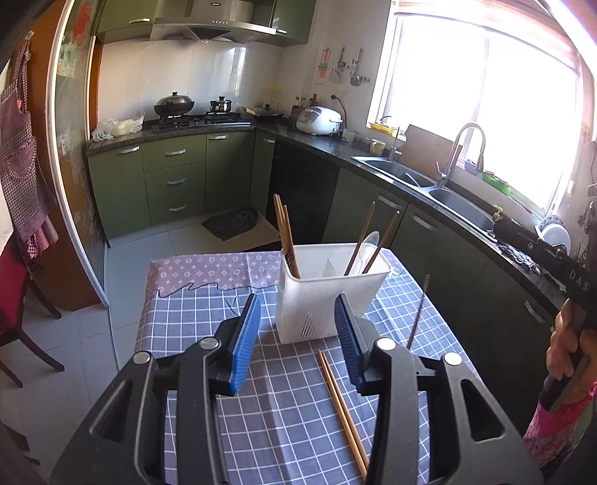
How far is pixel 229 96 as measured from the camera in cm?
174.7

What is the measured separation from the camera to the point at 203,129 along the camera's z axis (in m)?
1.359

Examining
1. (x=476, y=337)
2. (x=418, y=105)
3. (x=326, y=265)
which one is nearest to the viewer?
(x=326, y=265)

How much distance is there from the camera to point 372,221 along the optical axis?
3.359ft

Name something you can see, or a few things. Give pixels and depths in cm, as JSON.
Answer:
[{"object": "checked tablecloth", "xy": [194, 310], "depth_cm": 36.7}, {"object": "white utensil holder", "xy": [328, 295], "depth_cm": 28.1}, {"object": "white spoon", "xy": [369, 239], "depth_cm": 31.5}, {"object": "dark chopstick", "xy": [418, 313], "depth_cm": 42.4}]

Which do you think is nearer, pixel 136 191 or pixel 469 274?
pixel 469 274

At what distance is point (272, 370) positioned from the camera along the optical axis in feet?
1.006

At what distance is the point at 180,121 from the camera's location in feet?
4.651

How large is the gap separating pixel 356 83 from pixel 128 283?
213.6cm

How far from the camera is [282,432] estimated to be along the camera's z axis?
0.228m

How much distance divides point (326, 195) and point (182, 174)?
1.038m

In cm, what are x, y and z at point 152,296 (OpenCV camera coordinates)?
(-27.4, 9.9, 36.8)

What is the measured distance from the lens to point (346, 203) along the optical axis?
1.129 metres

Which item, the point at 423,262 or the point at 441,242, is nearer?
the point at 441,242

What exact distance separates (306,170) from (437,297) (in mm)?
974

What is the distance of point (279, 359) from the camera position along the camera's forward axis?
0.324 metres

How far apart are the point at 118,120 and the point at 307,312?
2.047 metres

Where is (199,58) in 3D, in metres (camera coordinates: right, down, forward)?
(-0.834, -1.593, 1.349)
